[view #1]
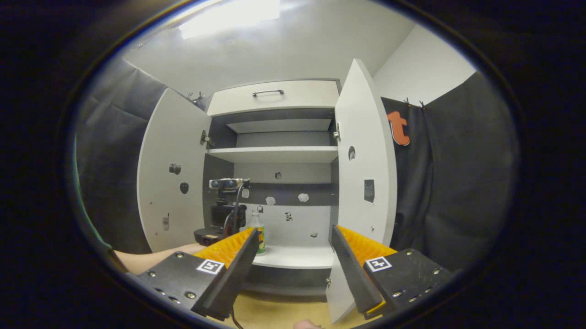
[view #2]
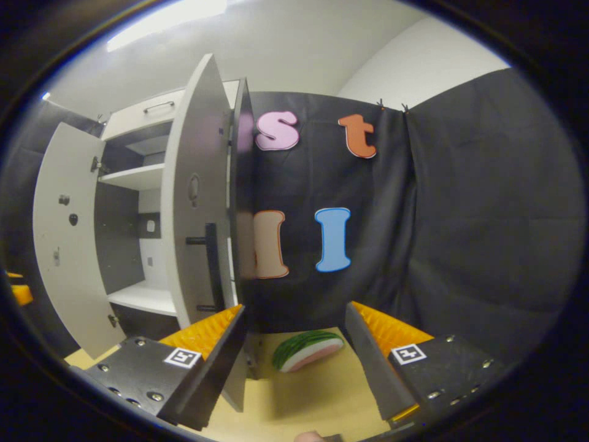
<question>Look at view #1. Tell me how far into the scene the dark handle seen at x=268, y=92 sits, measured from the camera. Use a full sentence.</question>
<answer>The range from the camera to the dark handle seen at x=268, y=92 is 0.466 meters.</answer>
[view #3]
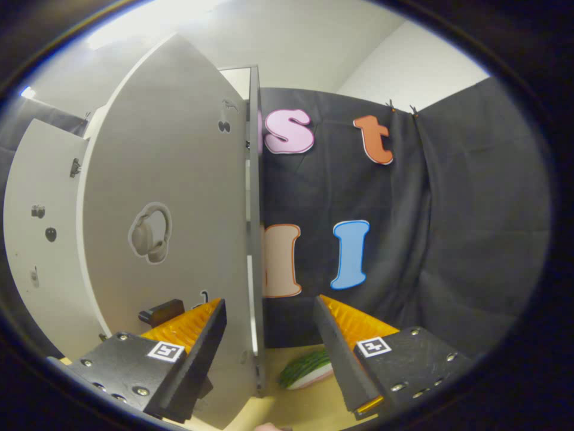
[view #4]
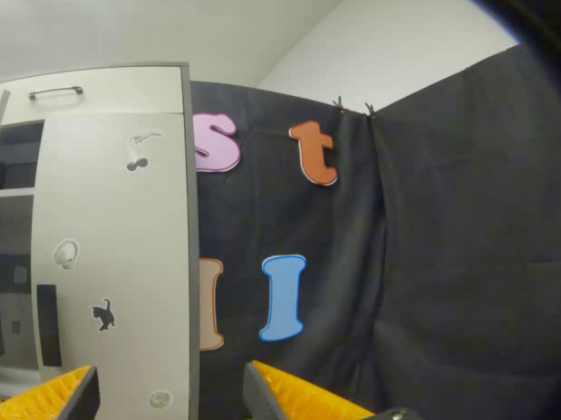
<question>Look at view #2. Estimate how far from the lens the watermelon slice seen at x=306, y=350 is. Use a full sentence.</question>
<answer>Seen from the camera, the watermelon slice seen at x=306, y=350 lies at a depth of 0.558 meters.</answer>
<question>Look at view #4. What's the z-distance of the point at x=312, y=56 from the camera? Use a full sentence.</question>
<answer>Relative to the camera, the point at x=312, y=56 sits at a depth of 1.909 meters.</answer>
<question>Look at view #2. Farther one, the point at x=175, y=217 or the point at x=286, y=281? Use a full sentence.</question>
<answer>Between the point at x=175, y=217 and the point at x=286, y=281, the greater distance from the camera belongs to the point at x=286, y=281.</answer>
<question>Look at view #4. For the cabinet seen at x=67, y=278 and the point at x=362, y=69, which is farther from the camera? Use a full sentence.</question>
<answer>Comparing the cabinet seen at x=67, y=278 with the point at x=362, y=69, the object at greater depth is the point at x=362, y=69.</answer>
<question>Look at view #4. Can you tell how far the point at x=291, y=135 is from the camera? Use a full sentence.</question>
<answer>Looking through the camera, the point at x=291, y=135 is about 1.030 meters away.</answer>
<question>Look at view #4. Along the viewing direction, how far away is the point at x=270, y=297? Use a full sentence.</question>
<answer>Looking through the camera, the point at x=270, y=297 is about 0.861 meters away.</answer>
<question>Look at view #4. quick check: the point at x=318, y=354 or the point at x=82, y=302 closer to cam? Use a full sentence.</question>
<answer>Comparing the point at x=318, y=354 with the point at x=82, y=302, the nearer to the camera is the point at x=82, y=302.</answer>
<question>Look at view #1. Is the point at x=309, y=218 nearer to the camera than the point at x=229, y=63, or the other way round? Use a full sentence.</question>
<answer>Comparing the point at x=229, y=63 and the point at x=309, y=218, the smaller distance from the camera belongs to the point at x=309, y=218.</answer>
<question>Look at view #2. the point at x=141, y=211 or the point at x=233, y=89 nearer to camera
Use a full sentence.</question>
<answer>Of the two, the point at x=141, y=211 and the point at x=233, y=89, the one nearest the camera is the point at x=233, y=89.</answer>
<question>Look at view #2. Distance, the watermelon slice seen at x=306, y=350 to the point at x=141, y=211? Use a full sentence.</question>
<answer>In the real scene, the watermelon slice seen at x=306, y=350 and the point at x=141, y=211 are separated by 0.893 meters, point to point.</answer>
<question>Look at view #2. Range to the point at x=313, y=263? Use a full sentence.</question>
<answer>The distance from the camera to the point at x=313, y=263 is 0.811 meters.</answer>
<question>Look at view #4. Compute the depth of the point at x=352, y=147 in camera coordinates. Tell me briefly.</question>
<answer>The depth at the point at x=352, y=147 is 1.156 meters.</answer>
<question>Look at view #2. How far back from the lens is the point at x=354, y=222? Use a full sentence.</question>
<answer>From where the picture was taken, the point at x=354, y=222 is about 0.841 meters away.</answer>
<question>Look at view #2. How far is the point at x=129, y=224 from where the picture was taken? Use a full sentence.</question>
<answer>Relative to the camera, the point at x=129, y=224 sits at a depth of 0.578 meters.</answer>
